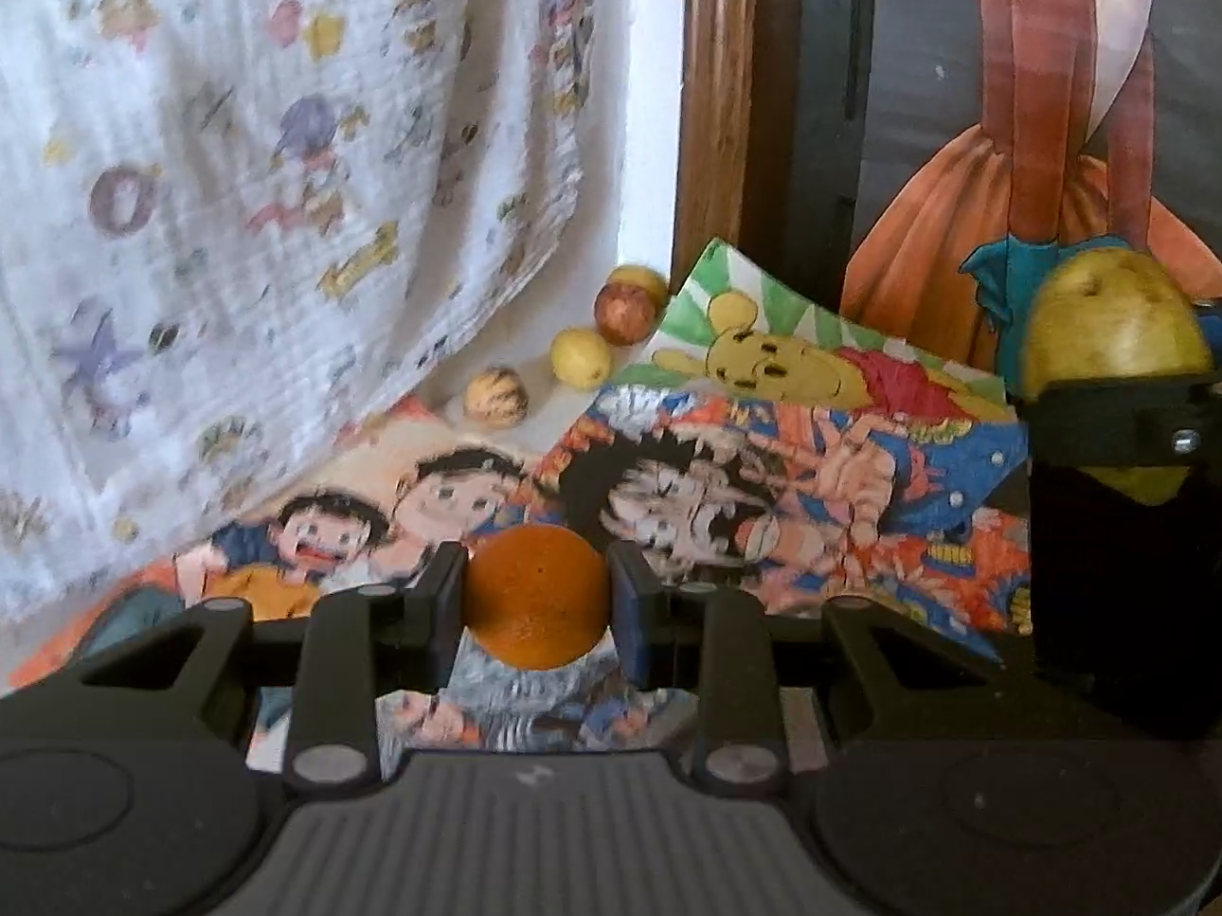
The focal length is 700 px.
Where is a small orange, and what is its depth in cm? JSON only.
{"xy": [538, 584], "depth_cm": 13.9}
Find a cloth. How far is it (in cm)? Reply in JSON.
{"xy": [180, 84], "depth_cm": 29.8}
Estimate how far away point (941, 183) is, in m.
0.777
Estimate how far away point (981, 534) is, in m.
0.428
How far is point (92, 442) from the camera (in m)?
0.313
